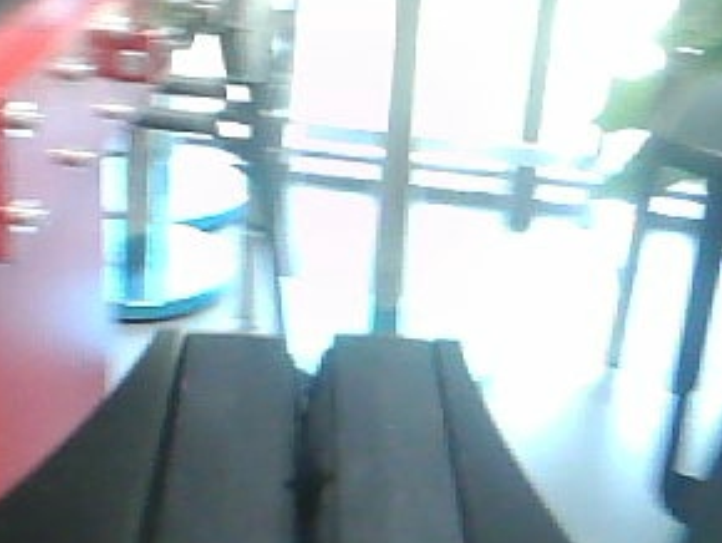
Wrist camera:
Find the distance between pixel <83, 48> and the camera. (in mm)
Maybe 704 millimeters.
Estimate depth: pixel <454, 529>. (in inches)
It's 3.5 inches away.
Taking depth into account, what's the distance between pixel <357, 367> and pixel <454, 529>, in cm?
They're about 2.0 centimeters apart.
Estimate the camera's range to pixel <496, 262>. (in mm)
2179 millimeters, roughly.
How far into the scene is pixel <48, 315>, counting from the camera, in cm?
Depth: 74.1 centimeters.
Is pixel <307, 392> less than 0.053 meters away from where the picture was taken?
no
